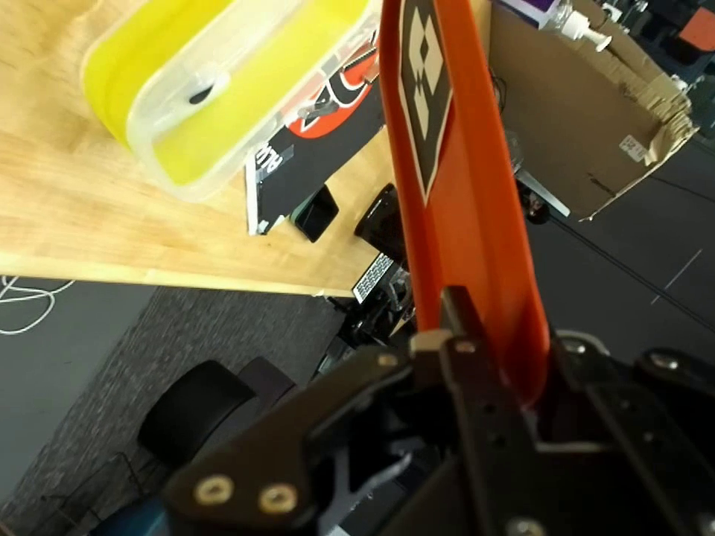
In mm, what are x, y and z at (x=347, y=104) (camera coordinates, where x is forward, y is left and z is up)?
(639, 11, 191)

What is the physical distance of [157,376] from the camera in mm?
3085

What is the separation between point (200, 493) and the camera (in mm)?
84

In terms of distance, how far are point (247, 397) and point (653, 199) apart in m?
3.252

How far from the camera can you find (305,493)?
85 mm

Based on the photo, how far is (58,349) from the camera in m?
2.204

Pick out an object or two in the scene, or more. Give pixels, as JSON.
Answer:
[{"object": "lid", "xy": [470, 209]}]

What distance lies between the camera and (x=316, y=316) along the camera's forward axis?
4886 mm

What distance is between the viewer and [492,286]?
14.1 cm

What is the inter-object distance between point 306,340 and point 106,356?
2669mm

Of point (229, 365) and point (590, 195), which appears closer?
point (590, 195)

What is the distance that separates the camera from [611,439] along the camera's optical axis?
0.291 ft

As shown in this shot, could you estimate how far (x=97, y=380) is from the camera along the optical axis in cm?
259.0

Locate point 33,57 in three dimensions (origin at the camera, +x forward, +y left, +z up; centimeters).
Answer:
(31.3, 17.7, 11.6)

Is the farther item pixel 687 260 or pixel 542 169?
pixel 687 260

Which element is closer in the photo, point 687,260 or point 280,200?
point 280,200

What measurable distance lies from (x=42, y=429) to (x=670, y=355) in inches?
111.20

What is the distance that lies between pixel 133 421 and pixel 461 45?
3403 mm
